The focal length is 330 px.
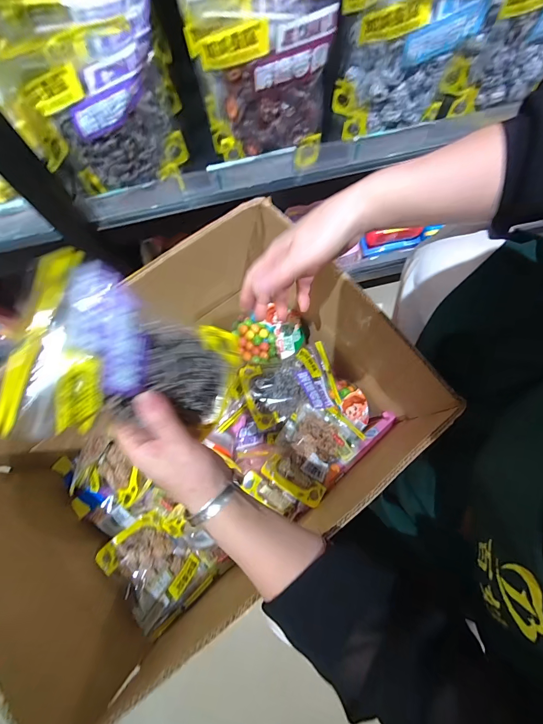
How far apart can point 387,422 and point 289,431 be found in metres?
0.171

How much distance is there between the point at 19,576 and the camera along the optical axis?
0.406 metres

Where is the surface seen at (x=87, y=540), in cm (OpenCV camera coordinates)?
(-30.3, 30.1, 53.7)

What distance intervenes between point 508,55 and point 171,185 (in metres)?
0.396

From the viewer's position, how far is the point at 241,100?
1.150ft

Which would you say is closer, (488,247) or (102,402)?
(102,402)

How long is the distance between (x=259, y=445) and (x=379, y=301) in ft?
1.514

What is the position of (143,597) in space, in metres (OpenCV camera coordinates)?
(-0.198, 0.372, 0.493)

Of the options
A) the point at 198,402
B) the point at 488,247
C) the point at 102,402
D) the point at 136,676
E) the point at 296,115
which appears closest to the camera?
the point at 102,402

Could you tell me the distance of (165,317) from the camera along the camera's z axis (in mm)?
647

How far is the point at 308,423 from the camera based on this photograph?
0.548 m

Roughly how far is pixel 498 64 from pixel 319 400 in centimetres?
46.6

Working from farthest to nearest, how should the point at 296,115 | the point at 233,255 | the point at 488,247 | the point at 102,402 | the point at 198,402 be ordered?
1. the point at 233,255
2. the point at 296,115
3. the point at 488,247
4. the point at 198,402
5. the point at 102,402

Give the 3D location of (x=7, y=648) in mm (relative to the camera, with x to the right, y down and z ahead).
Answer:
(-270, 297, 328)

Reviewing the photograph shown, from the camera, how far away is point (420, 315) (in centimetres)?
38.3

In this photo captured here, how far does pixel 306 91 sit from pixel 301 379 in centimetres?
35.8

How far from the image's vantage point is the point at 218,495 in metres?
0.257

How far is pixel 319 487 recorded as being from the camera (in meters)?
0.503

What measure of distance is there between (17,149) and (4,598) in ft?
1.533

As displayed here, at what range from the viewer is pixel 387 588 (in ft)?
0.845

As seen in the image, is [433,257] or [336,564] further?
[433,257]

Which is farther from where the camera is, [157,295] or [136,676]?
[157,295]

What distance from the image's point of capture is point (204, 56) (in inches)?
12.60
